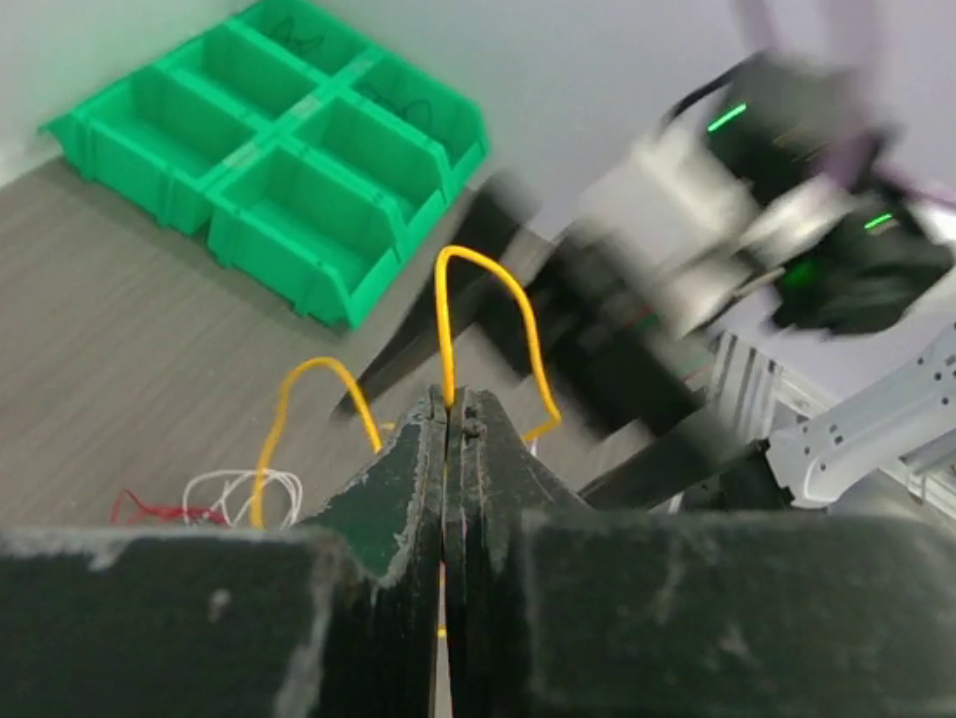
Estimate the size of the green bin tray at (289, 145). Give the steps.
Actual size ≈ 32.9 cm
Edge pixels: (155, 61), (426, 234)
Apparent size = √((426 - 155)² + (234 - 61)²) = 322 px
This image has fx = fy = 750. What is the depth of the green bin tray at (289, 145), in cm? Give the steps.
Distance from the camera = focal length · actual size / apparent size = 750 · 32.9 / 322 = 76.6 cm
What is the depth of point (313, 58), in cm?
96.5
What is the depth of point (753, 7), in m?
0.750
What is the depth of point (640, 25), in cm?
81.0
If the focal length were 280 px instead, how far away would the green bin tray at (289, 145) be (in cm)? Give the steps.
Distance from the camera = focal length · actual size / apparent size = 280 · 32.9 / 322 = 28.6 cm
